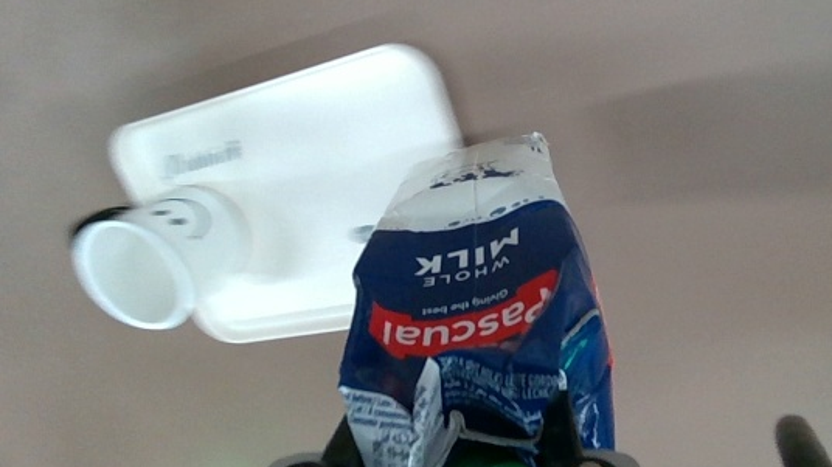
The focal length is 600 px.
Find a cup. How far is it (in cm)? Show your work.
Pixel: (149, 259)
Edge pixels: (147, 204), (182, 320)
Apparent size = √((182 - 147)² + (320 - 204)²) = 121 px
Actual size ≈ 8.7 cm
Depth = focal length × actual size / apparent size = 600 × 8.7 / 121 = 43.1 cm
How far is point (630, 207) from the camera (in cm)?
43.4
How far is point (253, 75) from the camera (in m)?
0.456
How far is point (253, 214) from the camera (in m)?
0.489
